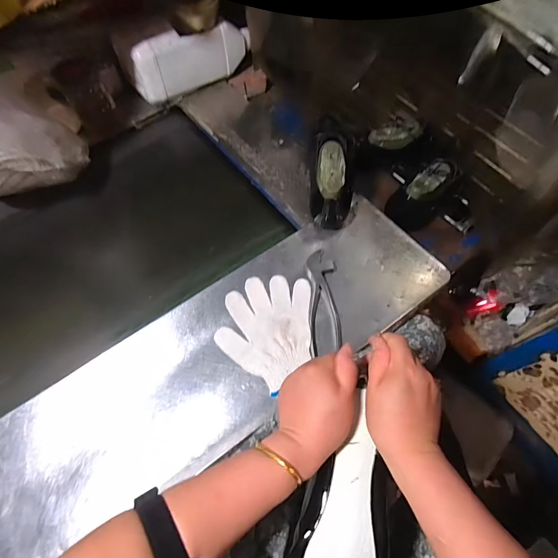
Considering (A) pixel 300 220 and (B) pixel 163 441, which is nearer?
(B) pixel 163 441

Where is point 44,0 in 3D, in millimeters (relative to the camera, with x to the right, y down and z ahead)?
(-368, -436, 554)

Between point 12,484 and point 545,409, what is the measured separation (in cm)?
105.7

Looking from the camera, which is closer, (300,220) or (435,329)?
(435,329)

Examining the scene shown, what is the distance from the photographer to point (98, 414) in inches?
19.44

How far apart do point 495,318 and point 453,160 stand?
0.527 metres

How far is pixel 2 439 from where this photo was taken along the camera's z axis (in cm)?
47.9

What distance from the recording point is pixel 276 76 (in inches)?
33.54

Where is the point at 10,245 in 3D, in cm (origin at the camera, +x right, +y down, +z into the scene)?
(-62.8, -7.8, 82.6)

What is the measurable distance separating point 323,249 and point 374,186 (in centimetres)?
27.0

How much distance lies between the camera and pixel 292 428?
33.9 cm

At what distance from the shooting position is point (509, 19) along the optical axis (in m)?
0.406

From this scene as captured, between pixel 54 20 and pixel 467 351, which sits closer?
pixel 54 20

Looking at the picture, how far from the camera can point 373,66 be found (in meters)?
0.683

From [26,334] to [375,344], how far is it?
104.3 centimetres

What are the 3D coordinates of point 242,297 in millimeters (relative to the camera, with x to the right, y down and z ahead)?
(-58, 30, 565)

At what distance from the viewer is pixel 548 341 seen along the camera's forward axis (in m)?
0.755

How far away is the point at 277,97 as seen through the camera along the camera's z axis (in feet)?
3.071

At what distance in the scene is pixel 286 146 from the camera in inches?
29.19

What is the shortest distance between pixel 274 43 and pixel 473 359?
3.205ft

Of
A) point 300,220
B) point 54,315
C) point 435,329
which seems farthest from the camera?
point 54,315

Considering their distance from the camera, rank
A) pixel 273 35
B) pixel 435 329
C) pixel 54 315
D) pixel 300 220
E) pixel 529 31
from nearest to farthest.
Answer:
pixel 529 31 < pixel 435 329 < pixel 300 220 < pixel 273 35 < pixel 54 315

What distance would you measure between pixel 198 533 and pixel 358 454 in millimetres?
165
